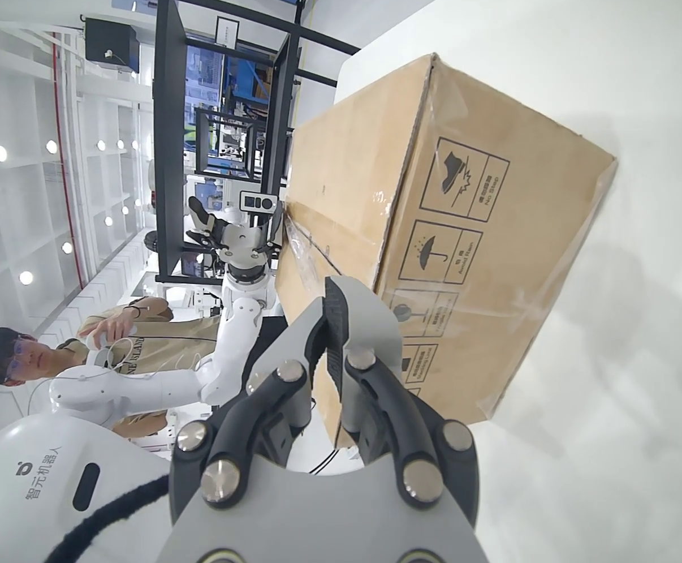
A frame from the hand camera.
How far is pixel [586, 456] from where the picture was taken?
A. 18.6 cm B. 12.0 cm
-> A.
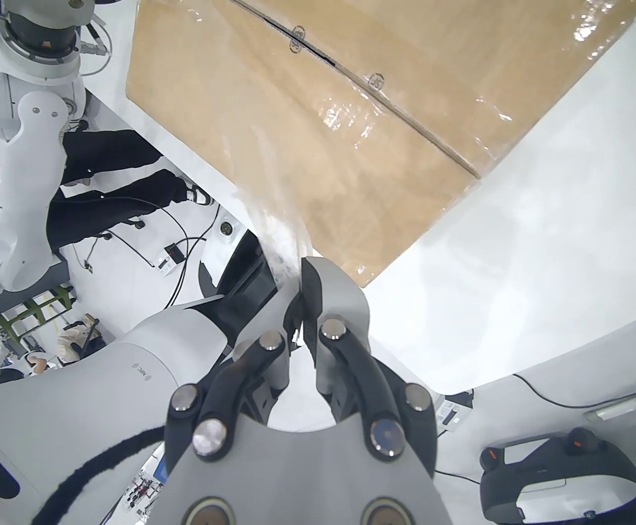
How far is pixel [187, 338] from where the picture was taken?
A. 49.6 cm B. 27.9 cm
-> A.
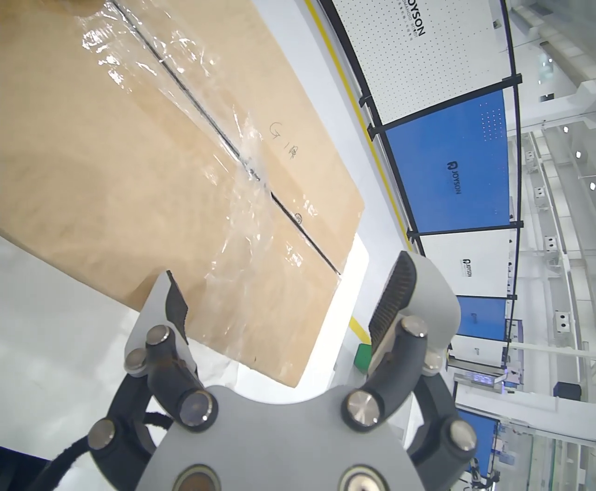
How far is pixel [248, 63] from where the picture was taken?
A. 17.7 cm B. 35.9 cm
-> A.
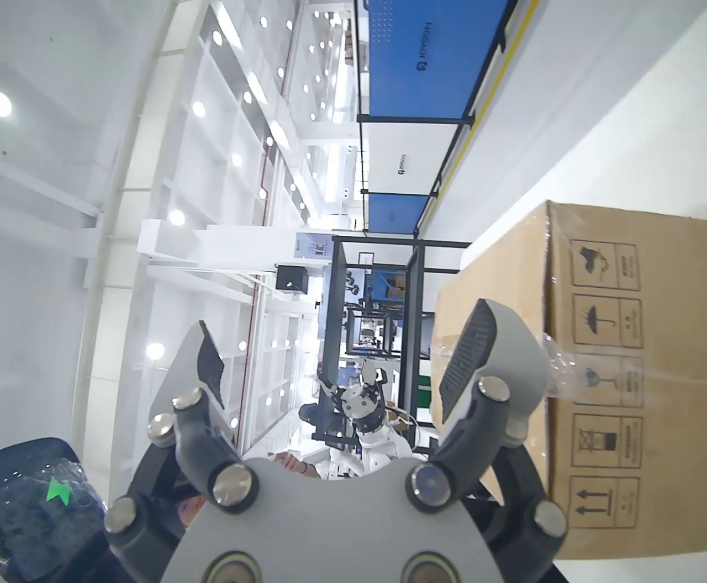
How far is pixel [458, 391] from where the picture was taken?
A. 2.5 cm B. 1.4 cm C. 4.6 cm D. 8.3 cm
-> D.
